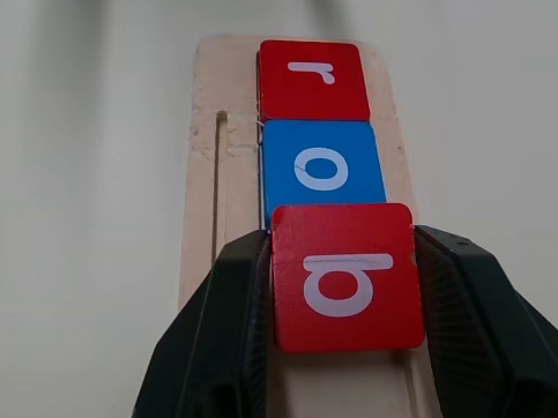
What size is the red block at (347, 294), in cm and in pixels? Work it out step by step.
Real span ≈ 2.9 cm
Opposite edges: (344, 206), (350, 350)
Span in pixels = √((350 - 344)² + (350 - 206)²) = 144 px
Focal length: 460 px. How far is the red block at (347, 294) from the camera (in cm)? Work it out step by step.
Depth = focal length · real span / span in pixels = 460 · 2.9 / 144 = 9.3 cm
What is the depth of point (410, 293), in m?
0.09
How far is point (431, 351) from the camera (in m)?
0.09
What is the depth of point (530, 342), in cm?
6.3
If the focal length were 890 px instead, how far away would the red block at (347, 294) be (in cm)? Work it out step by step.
Depth = focal length · real span / span in pixels = 890 · 2.9 / 144 = 17.9 cm
